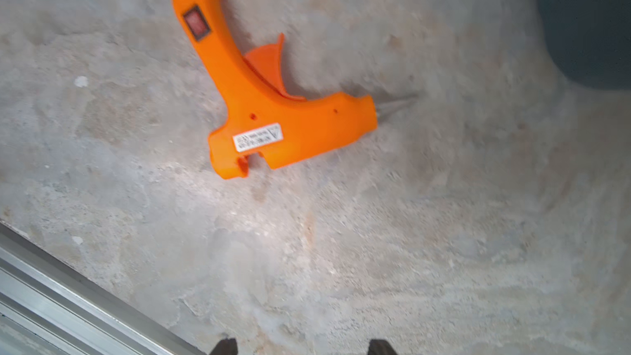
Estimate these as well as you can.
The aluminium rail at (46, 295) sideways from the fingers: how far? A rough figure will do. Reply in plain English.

The off-center distance of the aluminium rail at (46, 295) from the gripper centerline is 8 inches left.

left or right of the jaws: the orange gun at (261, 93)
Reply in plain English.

Measured against the claw, the orange gun at (261, 93) lies left.

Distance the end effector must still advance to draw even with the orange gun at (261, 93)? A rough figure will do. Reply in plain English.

The gripper's remaining advance to be level with the orange gun at (261, 93) is 4 inches.

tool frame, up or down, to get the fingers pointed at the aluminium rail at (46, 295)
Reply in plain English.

For pointing at the aluminium rail at (46, 295), the required vertical shift in the gripper frame is down.

